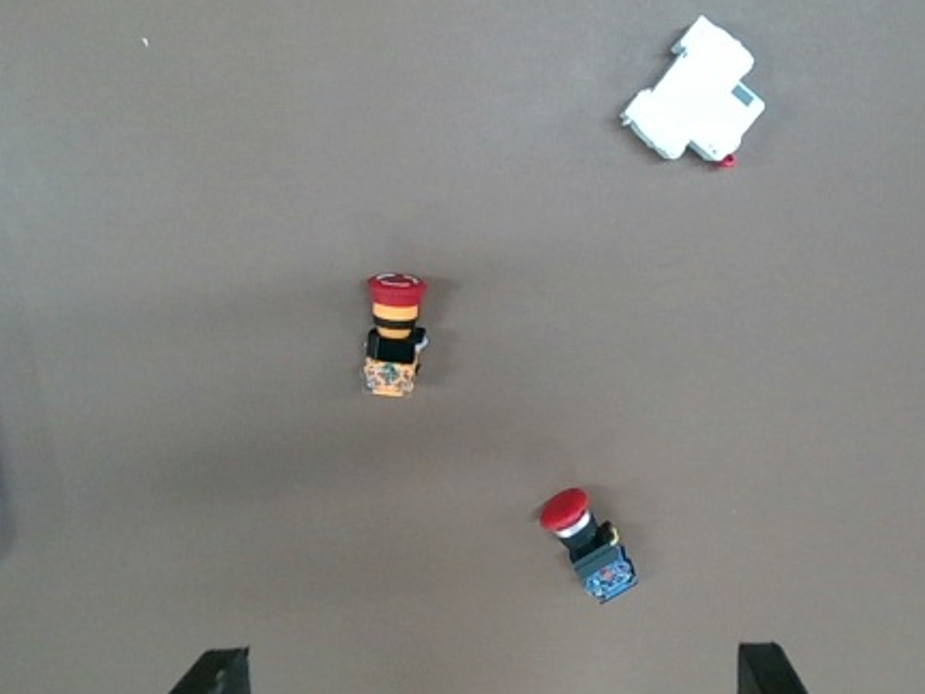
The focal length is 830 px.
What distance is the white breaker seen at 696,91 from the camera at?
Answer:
Approx. 50.4 cm
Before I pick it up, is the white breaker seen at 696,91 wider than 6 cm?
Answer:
Yes
